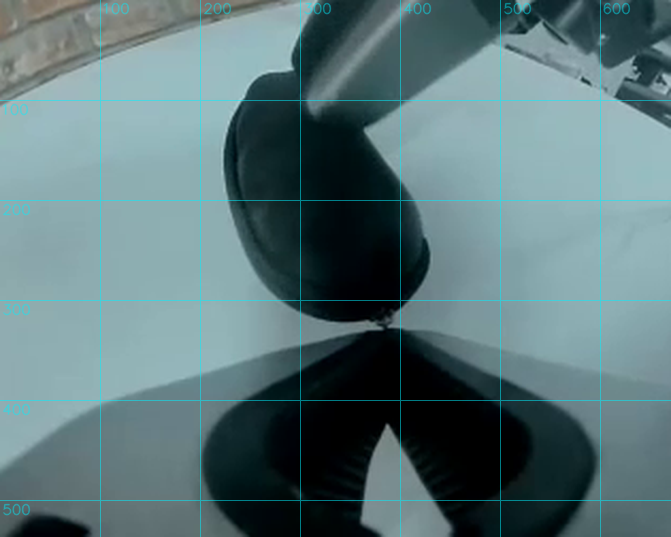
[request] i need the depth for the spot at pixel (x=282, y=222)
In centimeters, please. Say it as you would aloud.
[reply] Twelve centimetres
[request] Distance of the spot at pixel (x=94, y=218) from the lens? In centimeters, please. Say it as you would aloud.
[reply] Nineteen centimetres
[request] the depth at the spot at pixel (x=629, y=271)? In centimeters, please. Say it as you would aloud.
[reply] Fifteen centimetres
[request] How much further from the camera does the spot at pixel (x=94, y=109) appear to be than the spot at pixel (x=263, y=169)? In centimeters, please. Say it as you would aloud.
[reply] Twelve centimetres
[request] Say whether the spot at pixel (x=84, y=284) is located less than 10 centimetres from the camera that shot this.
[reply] No
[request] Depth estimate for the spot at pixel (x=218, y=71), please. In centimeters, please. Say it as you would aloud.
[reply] Twenty-eight centimetres
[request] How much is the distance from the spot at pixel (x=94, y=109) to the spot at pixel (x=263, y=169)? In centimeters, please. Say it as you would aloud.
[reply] Twenty-five centimetres
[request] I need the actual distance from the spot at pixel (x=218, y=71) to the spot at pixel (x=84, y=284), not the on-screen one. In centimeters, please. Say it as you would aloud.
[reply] Twenty-four centimetres
